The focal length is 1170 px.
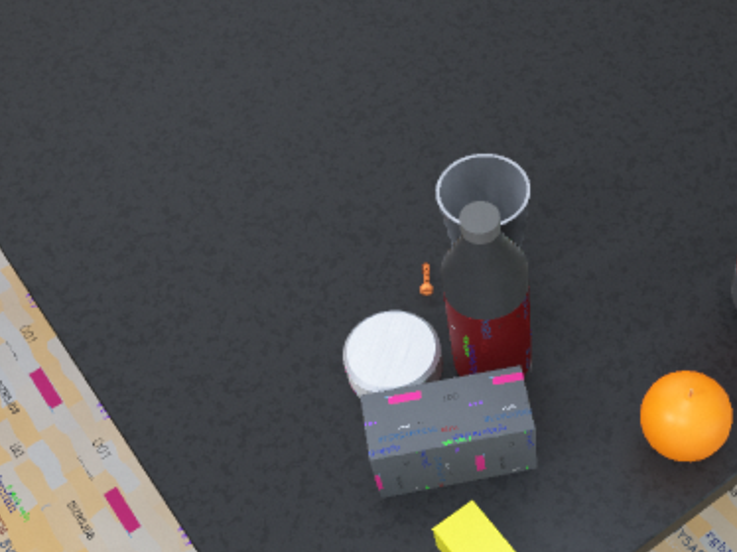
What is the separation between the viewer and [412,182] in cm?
116.4

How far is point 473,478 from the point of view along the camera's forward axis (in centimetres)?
96.7

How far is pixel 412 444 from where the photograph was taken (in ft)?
3.007

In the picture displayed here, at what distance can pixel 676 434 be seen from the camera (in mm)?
907

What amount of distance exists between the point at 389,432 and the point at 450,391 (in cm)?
6.0

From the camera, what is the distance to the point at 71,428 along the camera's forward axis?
2110 mm

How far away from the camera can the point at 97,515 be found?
6.581 ft

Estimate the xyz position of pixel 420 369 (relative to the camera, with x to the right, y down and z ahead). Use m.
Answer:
(0.045, 0.080, 1.000)

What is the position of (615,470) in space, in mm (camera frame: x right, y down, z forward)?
(207, 163, 958)

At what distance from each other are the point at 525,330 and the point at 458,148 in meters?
0.289

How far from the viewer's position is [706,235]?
42.57 inches

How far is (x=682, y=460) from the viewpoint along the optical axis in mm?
927

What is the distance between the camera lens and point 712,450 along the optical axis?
0.917 m

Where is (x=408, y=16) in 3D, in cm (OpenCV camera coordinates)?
(4.6, -28.1, 129.7)
